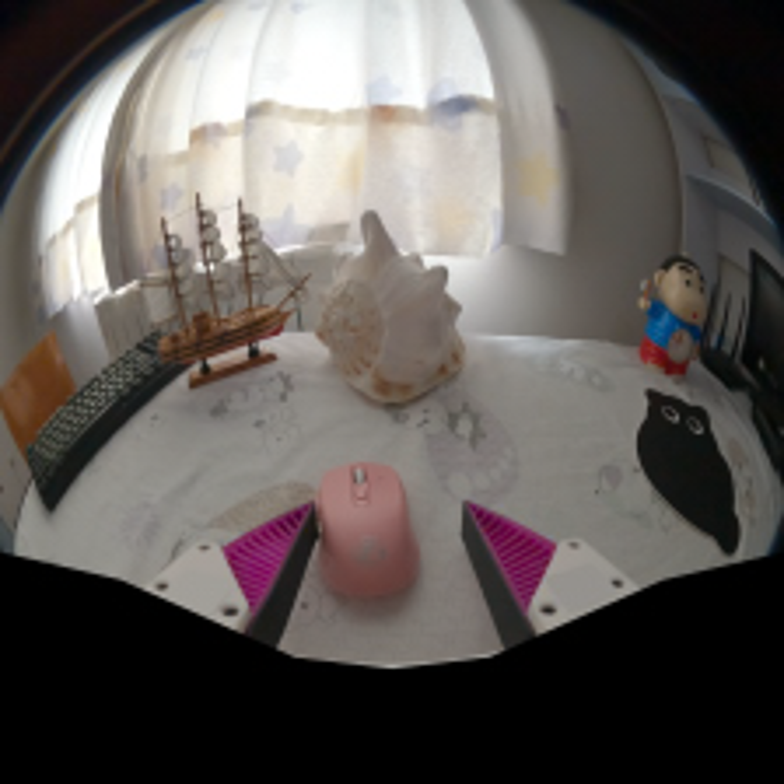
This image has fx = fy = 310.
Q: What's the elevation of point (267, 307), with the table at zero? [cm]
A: Its height is 7.3 centimetres.
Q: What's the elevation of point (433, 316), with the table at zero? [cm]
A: It's 8.6 centimetres up.
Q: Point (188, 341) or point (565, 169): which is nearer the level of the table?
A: Point (188, 341) is lower.
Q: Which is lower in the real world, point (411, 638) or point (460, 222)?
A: It's point (411, 638).
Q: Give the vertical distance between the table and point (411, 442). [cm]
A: Its height is 0.0 centimetres.
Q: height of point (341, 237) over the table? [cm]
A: Its height is 12.6 centimetres.
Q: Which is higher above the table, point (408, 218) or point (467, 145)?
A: It's point (467, 145).
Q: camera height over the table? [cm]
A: The camera is at 19.8 centimetres.
